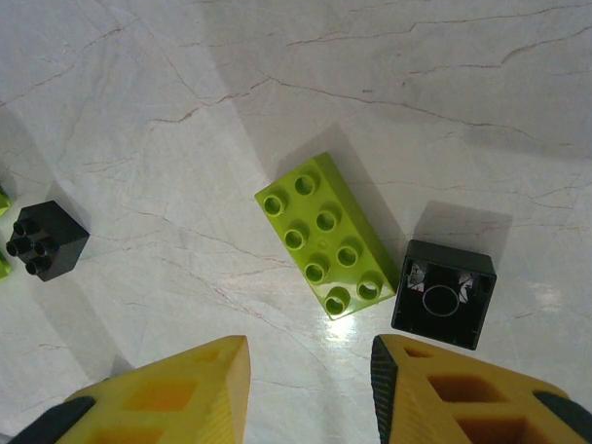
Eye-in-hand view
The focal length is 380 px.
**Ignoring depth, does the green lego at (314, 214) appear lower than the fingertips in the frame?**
No.

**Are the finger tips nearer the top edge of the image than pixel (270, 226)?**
No.

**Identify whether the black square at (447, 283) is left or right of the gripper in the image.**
Right.

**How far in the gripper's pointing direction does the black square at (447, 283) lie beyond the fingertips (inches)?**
Approx. 1.8 in.

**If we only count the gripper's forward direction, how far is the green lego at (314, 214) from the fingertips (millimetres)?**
Approx. 69 mm.

